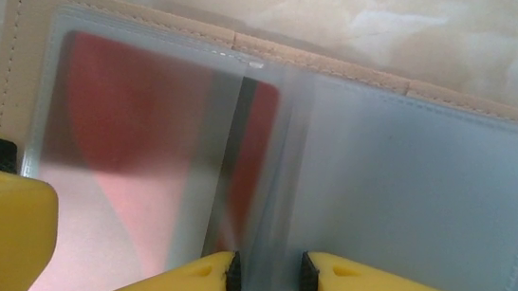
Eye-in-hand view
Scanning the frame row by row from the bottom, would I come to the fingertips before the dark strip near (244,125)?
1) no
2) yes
2) yes
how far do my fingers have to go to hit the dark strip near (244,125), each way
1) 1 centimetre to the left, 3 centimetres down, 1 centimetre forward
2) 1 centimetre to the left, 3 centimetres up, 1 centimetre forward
2) 1 centimetre to the left, 3 centimetres up, 1 centimetre forward
